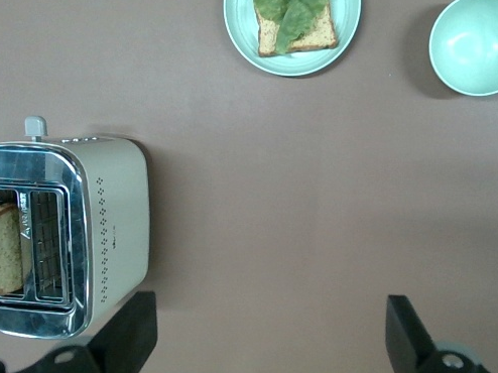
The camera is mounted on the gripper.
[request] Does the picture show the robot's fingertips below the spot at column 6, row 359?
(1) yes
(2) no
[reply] 2
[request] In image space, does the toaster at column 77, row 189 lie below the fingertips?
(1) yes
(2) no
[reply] 2
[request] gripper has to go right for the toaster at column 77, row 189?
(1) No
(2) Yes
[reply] 1
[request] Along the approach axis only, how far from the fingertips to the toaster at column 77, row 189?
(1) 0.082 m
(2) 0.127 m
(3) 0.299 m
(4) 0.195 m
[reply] 3
